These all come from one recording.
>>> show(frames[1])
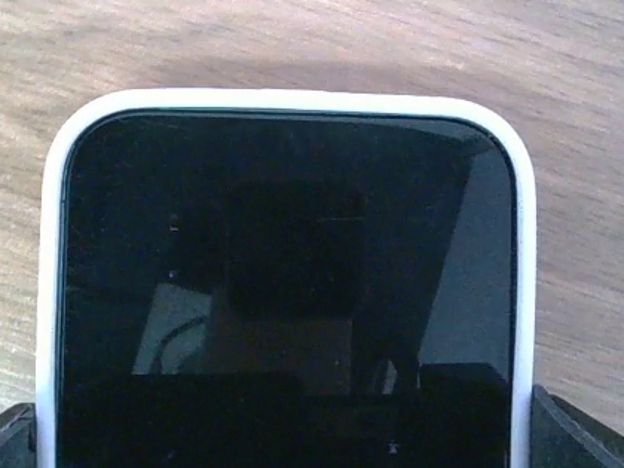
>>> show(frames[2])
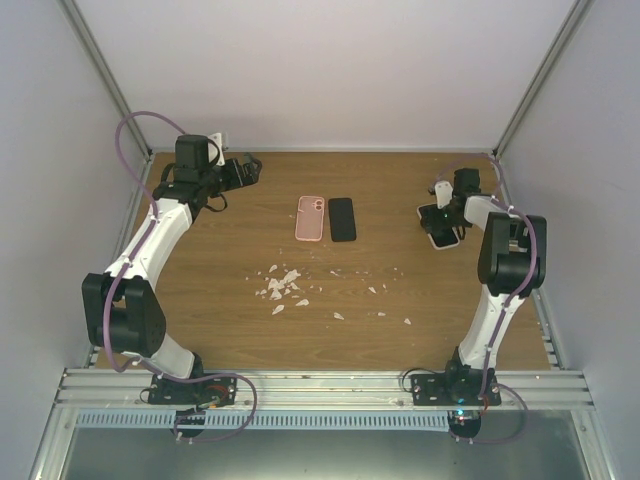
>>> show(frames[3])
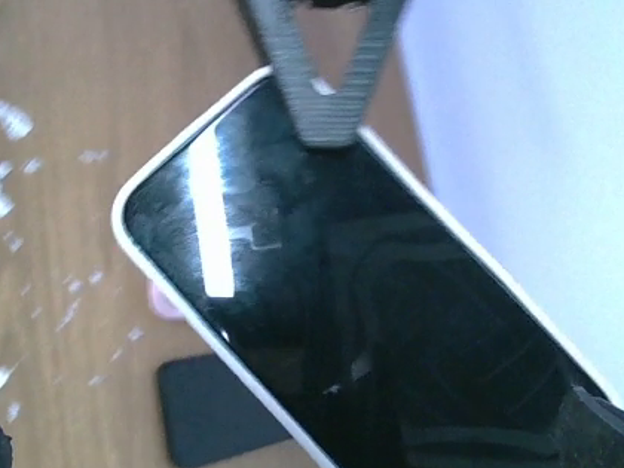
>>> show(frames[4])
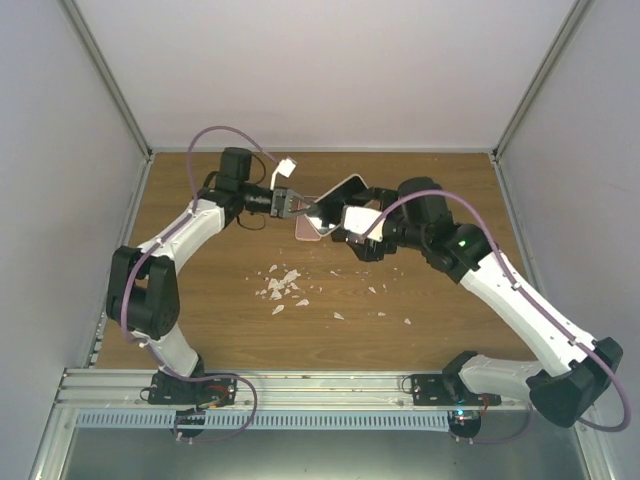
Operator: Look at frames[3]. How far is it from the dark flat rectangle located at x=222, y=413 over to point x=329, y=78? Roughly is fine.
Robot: 0.34 m
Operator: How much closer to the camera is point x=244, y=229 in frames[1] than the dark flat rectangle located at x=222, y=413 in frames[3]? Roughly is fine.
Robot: 0.31 m
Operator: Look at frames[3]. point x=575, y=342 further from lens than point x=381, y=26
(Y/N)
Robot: Y
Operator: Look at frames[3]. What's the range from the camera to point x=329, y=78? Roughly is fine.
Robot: 0.58 m
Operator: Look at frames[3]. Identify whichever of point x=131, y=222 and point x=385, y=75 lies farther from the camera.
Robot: point x=385, y=75
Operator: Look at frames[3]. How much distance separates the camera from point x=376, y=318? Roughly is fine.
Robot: 0.17 m
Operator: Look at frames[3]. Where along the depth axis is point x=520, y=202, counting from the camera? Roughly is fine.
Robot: 0.60 m
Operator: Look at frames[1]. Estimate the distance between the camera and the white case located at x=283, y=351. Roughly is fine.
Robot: 0.09 m
